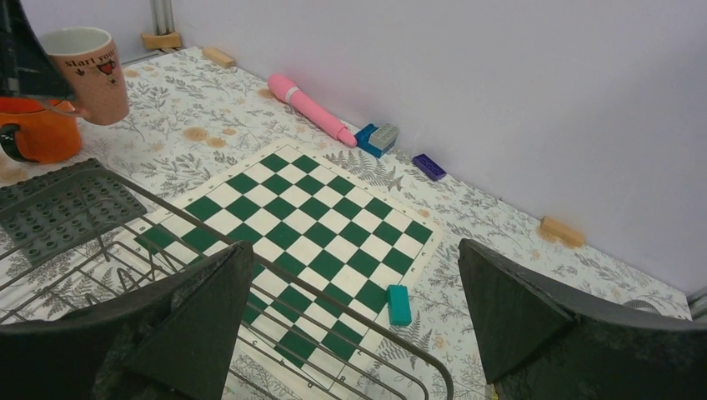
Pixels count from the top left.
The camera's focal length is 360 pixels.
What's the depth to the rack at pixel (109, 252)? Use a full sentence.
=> From the look of it, the rack is 42.2 cm from the camera.
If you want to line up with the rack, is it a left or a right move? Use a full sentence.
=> The side of the gripper that the rack is on is the left.
